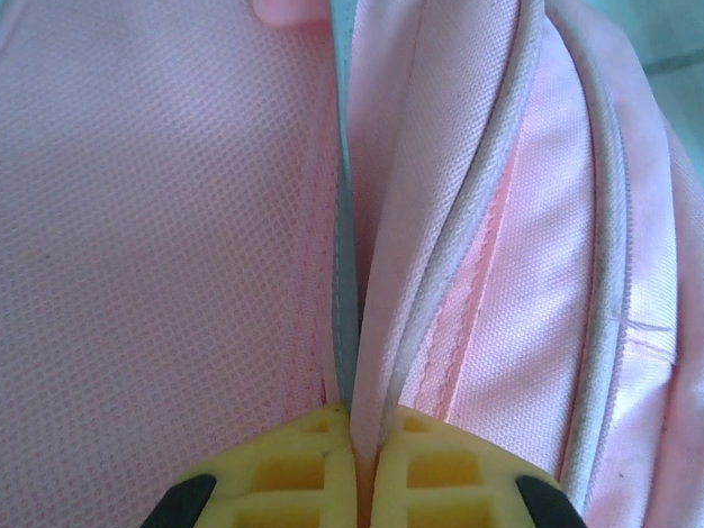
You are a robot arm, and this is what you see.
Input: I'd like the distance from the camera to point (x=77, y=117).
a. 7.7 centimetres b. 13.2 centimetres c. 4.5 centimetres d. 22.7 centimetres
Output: b
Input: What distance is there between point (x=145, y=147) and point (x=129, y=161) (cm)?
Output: 0.6 centimetres
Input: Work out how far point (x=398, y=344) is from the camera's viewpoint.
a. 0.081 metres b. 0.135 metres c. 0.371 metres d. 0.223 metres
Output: a
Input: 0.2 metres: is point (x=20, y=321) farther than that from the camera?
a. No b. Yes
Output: a
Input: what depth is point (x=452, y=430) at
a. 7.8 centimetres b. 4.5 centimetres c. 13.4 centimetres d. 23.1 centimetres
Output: a
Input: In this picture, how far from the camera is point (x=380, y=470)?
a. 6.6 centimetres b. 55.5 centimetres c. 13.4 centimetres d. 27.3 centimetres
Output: a
